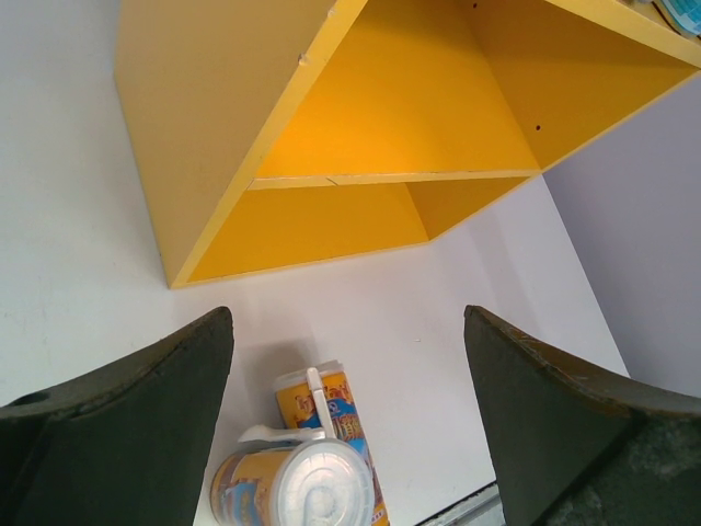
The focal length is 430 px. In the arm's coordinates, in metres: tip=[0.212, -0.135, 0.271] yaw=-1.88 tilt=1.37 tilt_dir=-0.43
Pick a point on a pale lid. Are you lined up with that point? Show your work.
Pale lid: pixel (322, 488)
Going straight down, the gripper lands at: (187, 407)
Offset right in the image: about 0.056 m
Offset up in the image: about -0.058 m
Image right, in the arm's axes = (cos(yaw), sin(yaw)) = (cos(-1.88), sin(-1.88)) = (-0.304, -0.953)
Image up, in the arm's axes = (-sin(yaw), cos(yaw)) = (0.953, -0.304)
Move = offset right * image right + offset up * image up = 0.056 * (-0.304, -0.953) + (-0.058) * (0.953, -0.304) = (-0.072, -0.036) m
New position = tip + move = (0.212, -0.135) + (-0.072, -0.036) = (0.140, -0.171) m
Distance to move = sqrt((-0.072)^2 + (-0.036)^2) = 0.080 m
Lined up (within 0.02 m)? 0.080 >= 0.02, so no
